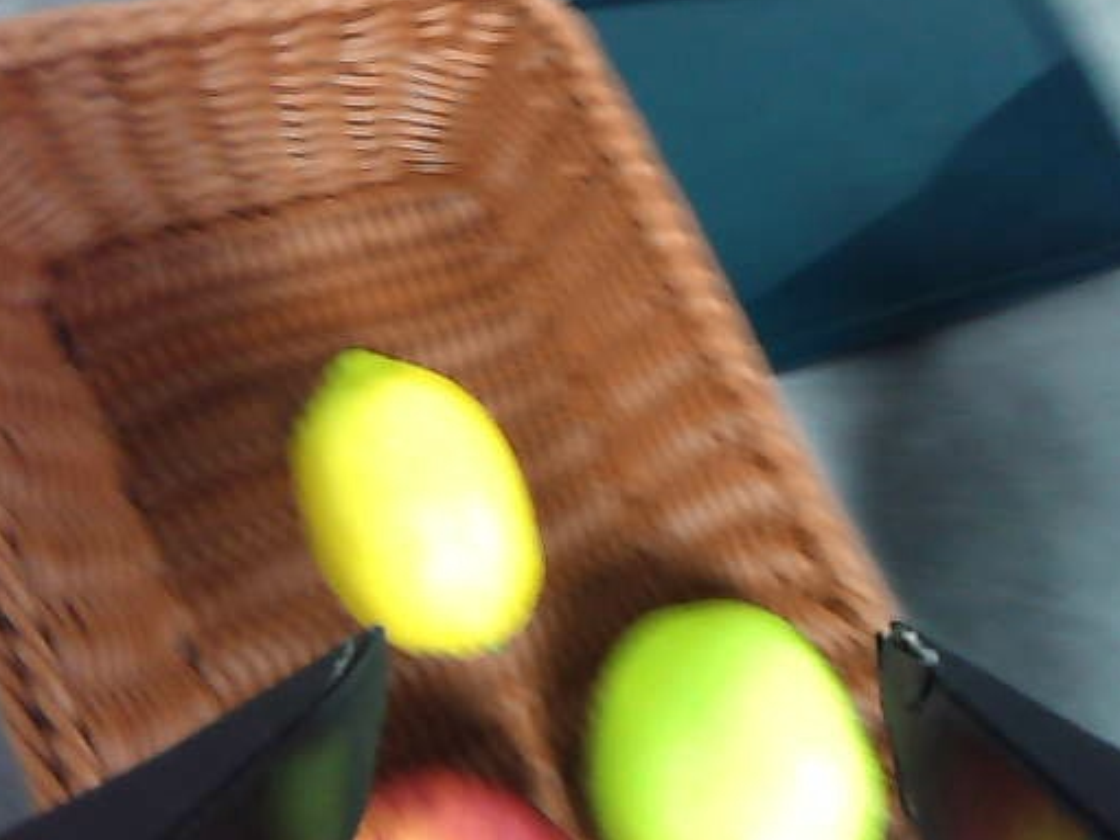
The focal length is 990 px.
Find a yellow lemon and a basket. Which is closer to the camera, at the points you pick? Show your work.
Yellow lemon: pixel (417, 505), depth ≈ 23.6 cm
Basket: pixel (185, 284), depth ≈ 28.8 cm
Comparison: 23.6 < 28.8
Answer: yellow lemon
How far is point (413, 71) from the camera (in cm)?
29.8
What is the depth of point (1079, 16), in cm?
46.5
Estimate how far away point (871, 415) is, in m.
0.359
